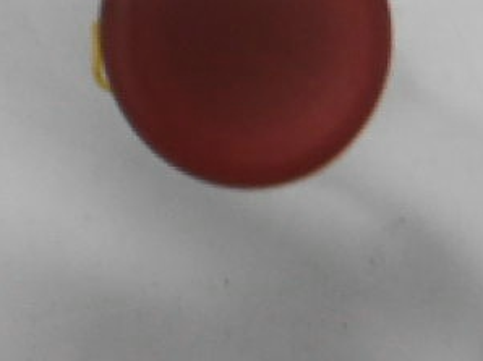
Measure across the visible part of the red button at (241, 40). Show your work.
Actual size ≈ 3.8 cm
Edges: (101, 40), (389, 40)
Apparent size = 389 - 101 = 288 px
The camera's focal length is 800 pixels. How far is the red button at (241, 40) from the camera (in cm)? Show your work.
Depth = focal length × actual size / apparent size = 800 × 3.8 / 288 = 10.6 cm
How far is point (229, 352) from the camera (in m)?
0.190
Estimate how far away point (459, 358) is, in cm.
19.6
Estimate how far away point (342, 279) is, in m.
0.189
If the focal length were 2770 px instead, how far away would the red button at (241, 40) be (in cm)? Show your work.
Depth = focal length × actual size / apparent size = 2770 × 3.8 / 288 = 36.5 cm
